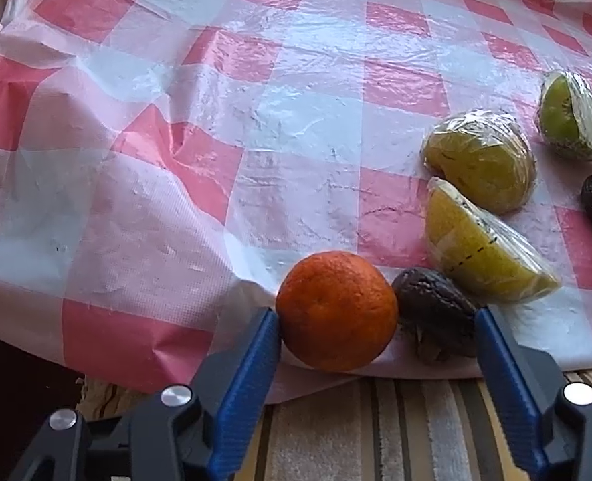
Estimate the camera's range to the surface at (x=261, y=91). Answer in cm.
22.4 cm
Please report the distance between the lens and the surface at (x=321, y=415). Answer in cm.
13.2 cm
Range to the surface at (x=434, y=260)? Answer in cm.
14.5 cm
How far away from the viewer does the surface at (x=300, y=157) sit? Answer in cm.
19.8 cm
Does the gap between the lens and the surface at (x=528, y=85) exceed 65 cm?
no
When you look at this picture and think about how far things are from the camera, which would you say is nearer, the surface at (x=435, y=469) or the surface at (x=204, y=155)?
the surface at (x=435, y=469)
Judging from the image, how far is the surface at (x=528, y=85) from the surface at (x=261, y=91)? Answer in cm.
21.9 cm
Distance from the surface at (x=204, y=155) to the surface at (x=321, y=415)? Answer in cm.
12.2 cm
